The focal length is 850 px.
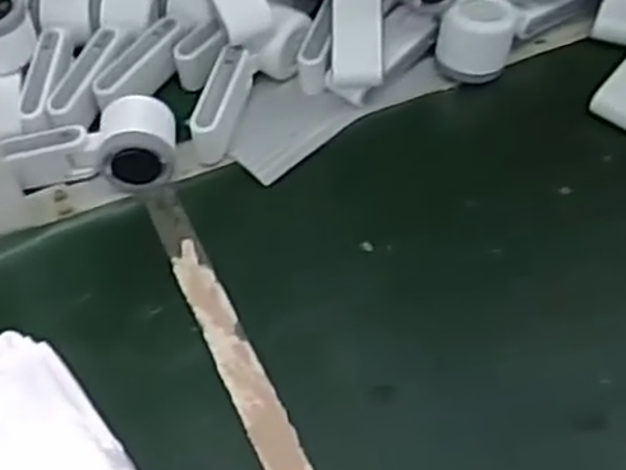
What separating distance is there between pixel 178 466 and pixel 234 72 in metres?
0.322

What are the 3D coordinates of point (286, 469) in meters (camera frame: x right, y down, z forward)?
(-0.017, 0.145, 0.523)

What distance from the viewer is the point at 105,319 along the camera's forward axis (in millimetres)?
583

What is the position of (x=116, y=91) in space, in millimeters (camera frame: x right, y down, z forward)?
(-161, -117, 690)

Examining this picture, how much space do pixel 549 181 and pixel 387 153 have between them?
12.5 centimetres

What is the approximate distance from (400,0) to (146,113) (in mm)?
225

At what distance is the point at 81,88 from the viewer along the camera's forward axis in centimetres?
69.1

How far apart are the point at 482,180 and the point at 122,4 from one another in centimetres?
34.3

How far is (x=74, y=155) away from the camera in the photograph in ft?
2.115

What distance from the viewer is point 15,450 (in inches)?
19.34

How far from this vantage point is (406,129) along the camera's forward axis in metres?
0.704

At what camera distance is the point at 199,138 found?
0.680 m

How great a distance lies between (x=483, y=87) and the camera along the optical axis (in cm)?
72.6

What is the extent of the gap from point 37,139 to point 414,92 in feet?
1.002

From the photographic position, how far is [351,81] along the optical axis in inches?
26.96

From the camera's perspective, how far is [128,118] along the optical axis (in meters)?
0.658

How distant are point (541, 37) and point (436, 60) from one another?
0.313 feet

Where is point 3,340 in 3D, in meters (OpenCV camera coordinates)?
(-0.199, 0.067, 0.532)
